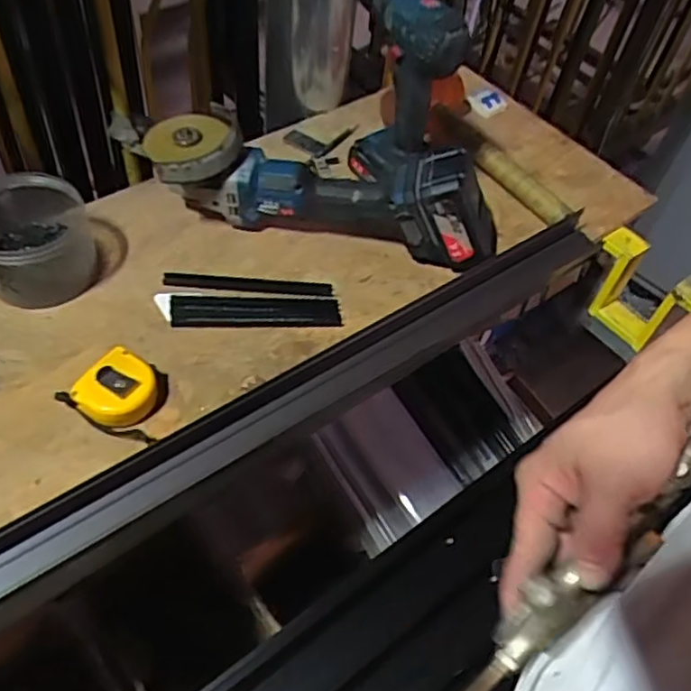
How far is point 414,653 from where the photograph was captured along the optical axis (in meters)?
0.481

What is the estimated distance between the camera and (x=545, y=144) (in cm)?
91.8

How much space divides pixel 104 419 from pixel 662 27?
2112mm

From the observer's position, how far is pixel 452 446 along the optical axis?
111.0cm

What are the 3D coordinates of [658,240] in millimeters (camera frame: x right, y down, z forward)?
(729, -242, 1598)

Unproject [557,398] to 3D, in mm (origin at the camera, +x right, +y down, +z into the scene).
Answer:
(602, 154, 1908)

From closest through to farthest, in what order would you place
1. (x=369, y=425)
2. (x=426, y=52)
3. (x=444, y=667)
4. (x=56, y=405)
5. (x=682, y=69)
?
1. (x=444, y=667)
2. (x=56, y=405)
3. (x=426, y=52)
4. (x=369, y=425)
5. (x=682, y=69)

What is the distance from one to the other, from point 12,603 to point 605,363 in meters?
1.773

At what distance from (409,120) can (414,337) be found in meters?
0.253

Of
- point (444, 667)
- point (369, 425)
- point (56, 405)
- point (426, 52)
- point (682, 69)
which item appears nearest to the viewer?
point (444, 667)

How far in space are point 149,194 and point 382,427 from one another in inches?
19.36

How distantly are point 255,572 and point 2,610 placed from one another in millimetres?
616

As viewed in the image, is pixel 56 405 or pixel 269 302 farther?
pixel 269 302

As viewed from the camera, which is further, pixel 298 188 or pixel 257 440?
pixel 298 188

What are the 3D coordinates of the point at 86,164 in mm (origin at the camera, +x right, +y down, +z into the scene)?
(-612, -422, 1594)

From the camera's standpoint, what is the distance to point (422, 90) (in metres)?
0.738

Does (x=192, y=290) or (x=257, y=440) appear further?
(x=192, y=290)

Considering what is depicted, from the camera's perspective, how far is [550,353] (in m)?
1.859

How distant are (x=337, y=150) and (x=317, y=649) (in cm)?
59.9

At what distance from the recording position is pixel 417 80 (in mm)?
717

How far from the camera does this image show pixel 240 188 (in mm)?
718

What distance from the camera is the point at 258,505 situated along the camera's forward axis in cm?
104.5

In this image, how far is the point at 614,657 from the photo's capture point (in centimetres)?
33.0
